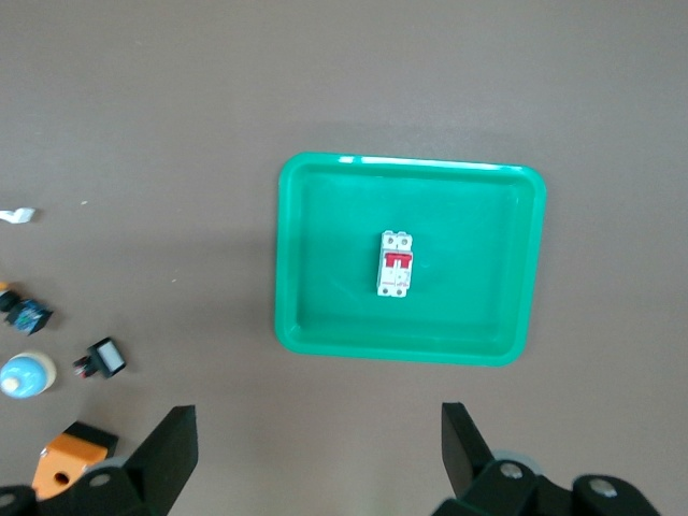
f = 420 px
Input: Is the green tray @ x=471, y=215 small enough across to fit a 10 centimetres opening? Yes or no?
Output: No
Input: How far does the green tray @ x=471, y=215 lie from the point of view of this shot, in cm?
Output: 54.3 centimetres
